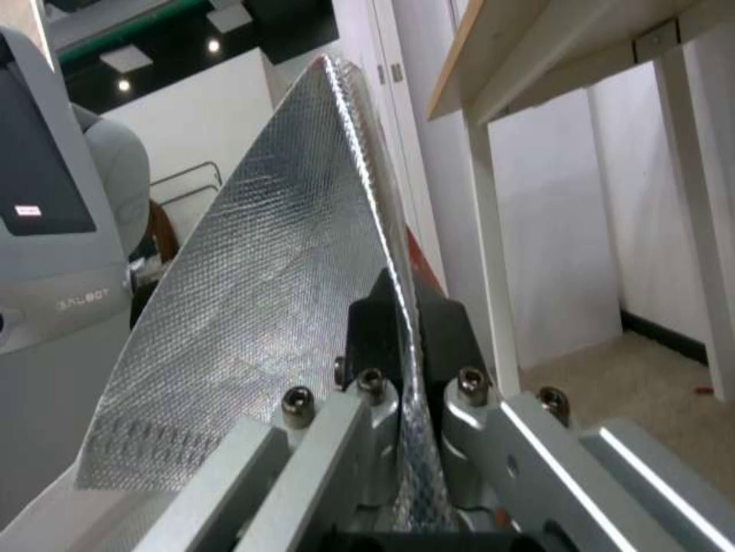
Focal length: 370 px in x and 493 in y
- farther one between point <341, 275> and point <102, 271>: point <102, 271>
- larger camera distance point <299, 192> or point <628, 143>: point <628, 143>
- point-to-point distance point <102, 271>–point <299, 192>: 247 millimeters
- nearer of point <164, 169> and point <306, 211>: point <306, 211>
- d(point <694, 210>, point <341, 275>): 1043 millimeters
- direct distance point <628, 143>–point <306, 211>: 1328 millimeters
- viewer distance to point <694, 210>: 857 millimeters
